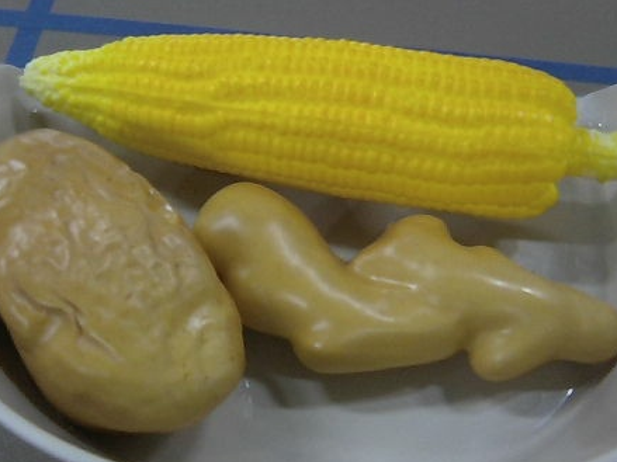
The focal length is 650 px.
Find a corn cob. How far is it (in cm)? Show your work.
Location: (345, 118)
Edges: (329, 193), (349, 41)
Span in pixels = √((349 - 329)² + (193 - 41)²) = 153 px
Real span ≈ 4.5 cm
Distance = focal length × real span / span in pixels = 650 × 4.5 / 153 = 19.1 cm
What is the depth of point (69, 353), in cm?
14.6
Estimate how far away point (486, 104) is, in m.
0.19
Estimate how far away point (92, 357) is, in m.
0.15
